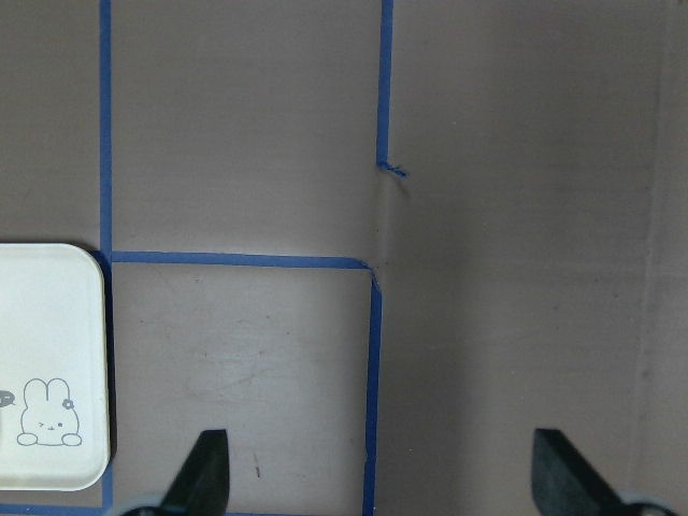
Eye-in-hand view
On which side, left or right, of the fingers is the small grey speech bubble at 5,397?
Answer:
left
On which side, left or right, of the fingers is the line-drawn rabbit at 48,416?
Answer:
left
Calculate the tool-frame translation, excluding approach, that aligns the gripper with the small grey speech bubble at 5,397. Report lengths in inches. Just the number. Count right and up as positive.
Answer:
[-12.7, -3.9]
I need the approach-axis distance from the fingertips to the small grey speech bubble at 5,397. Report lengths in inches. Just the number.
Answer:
10.9
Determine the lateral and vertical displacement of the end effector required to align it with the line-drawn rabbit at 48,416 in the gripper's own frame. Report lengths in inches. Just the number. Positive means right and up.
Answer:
[-11.2, -4.6]
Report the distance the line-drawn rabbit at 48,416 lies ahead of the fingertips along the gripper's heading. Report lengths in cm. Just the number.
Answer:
27.6
